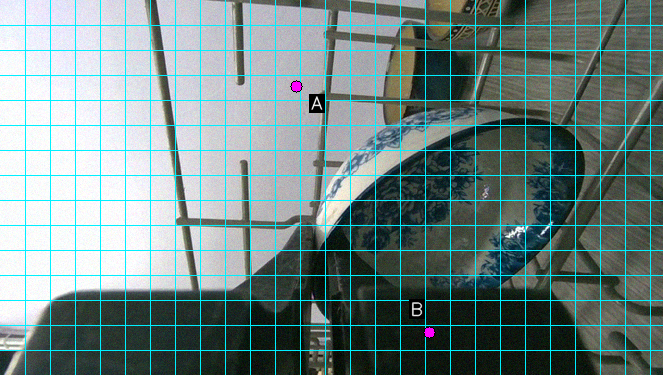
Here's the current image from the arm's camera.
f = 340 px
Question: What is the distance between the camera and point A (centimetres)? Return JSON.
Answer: {"estimate_cm": 56.9}

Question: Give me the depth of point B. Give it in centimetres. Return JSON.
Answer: {"estimate_cm": 3.2}

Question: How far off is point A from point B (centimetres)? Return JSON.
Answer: {"estimate_cm": 57.3}

